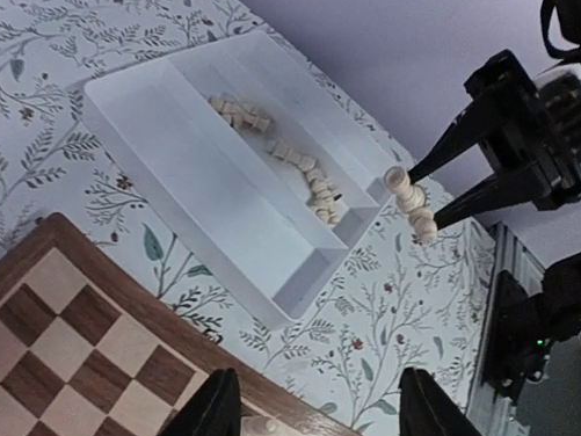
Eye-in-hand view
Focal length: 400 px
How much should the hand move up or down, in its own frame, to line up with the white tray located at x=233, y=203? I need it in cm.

down 7.9 centimeters

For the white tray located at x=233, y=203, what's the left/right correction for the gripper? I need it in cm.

left 7.9 centimeters

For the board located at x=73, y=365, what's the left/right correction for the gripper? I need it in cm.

left 14.7 centimeters

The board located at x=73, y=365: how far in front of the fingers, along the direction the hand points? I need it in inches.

about 2.4 inches

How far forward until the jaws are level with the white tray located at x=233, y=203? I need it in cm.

about 25.1 centimeters

